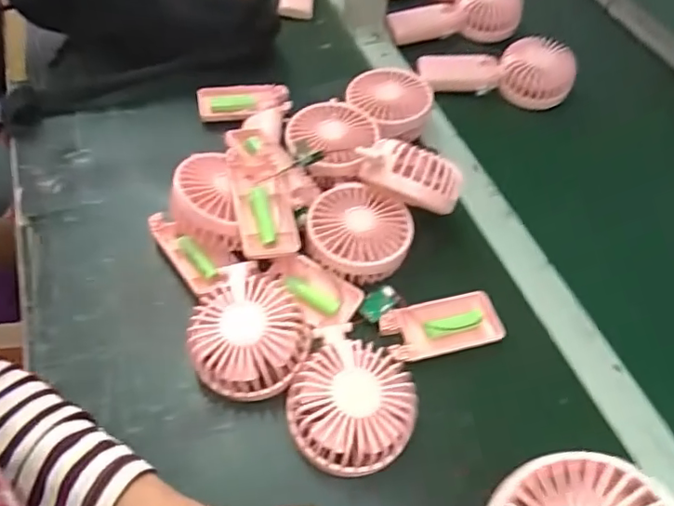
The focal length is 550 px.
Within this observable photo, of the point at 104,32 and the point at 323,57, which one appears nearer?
the point at 104,32

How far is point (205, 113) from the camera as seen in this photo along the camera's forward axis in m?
0.565

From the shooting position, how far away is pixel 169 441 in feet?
1.267

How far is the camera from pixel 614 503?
0.246 metres

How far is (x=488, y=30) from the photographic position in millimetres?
702

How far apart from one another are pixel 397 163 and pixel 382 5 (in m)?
0.392

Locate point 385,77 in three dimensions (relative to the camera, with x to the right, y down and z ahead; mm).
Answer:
(51, -186, 580)

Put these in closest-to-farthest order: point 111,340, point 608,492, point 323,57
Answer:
point 608,492, point 111,340, point 323,57

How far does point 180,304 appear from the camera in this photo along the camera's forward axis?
0.444 metres

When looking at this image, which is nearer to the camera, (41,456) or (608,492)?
(608,492)

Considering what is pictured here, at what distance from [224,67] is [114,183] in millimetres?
186

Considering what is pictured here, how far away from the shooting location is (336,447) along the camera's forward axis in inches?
14.07

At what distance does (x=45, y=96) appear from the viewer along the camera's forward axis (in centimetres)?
54.4

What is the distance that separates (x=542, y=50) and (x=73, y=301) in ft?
1.817

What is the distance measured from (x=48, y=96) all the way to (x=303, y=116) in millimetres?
257

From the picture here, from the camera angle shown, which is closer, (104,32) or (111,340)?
(111,340)

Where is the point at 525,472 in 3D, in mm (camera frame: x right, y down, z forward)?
(97, 113, 281)

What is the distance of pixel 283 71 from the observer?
0.632m

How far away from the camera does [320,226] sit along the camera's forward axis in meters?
0.456

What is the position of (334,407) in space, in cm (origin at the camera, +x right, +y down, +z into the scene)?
(-0.2, 10.2, 36.0)

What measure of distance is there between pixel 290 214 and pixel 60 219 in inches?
8.02

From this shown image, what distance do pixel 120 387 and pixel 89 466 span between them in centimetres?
10.8

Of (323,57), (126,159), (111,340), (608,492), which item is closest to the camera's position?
(608,492)
